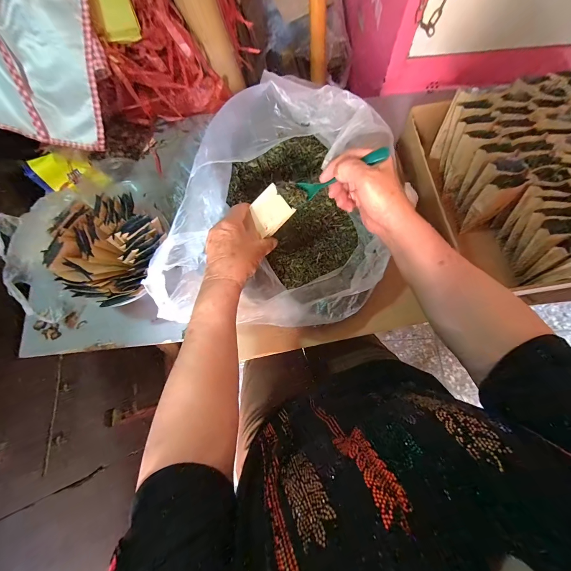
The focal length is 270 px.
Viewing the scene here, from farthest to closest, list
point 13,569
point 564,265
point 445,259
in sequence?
point 13,569 > point 564,265 > point 445,259

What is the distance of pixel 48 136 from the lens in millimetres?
452

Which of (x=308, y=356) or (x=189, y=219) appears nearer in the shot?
(x=189, y=219)

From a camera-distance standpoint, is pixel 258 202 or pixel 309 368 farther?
pixel 309 368

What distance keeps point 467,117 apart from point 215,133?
38.5 cm

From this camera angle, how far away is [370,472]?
191 millimetres

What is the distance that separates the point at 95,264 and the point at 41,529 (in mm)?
481

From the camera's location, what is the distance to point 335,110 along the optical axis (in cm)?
41.9

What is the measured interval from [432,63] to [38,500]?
106.4cm

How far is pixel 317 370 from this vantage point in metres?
0.532

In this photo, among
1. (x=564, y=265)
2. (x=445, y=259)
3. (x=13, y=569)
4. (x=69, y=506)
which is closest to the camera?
(x=445, y=259)

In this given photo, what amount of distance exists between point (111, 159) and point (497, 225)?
68.5cm

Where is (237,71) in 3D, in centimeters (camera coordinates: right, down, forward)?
(-10.1, -44.9, 57.6)

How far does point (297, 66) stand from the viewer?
28.82 inches

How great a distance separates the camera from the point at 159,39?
0.457 meters

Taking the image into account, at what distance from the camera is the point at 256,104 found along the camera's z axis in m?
0.405

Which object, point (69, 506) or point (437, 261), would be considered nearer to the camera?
point (437, 261)

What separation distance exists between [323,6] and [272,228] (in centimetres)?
54.5

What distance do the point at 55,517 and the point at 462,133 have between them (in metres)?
0.943

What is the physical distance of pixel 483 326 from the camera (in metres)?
0.288

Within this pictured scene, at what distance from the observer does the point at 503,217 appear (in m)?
0.436

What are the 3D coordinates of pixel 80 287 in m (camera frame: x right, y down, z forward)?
(-0.276, 0.003, 0.369)

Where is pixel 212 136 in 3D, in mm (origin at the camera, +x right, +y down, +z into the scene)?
(-101, -207, 382)
